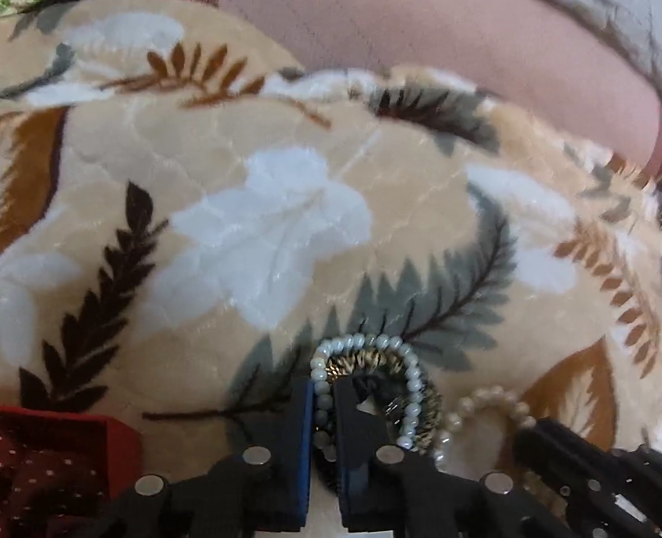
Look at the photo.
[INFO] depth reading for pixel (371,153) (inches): 8.1
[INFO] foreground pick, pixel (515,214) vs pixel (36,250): pixel (36,250)
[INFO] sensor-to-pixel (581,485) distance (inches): 3.8
